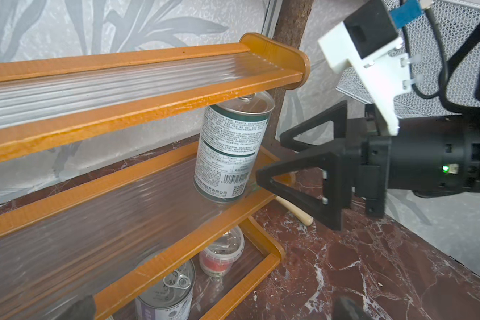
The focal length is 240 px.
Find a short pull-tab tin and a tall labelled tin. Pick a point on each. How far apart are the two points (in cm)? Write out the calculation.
Short pull-tab tin: pixel (166, 307), depth: about 26.6 cm
Tall labelled tin: pixel (232, 146), depth: about 25.9 cm
Difference in the image plane: about 17.9 cm
Depth difference = 26.6 - 25.9 = 0.7 cm
Straight-line distance = sqrt(difference in the image plane^2 + depth difference^2) = sqrt(17.9^2 + 0.7^2) = 17.9 cm
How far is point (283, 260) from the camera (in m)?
0.419
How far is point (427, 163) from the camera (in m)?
0.184
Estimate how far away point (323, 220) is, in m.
0.202
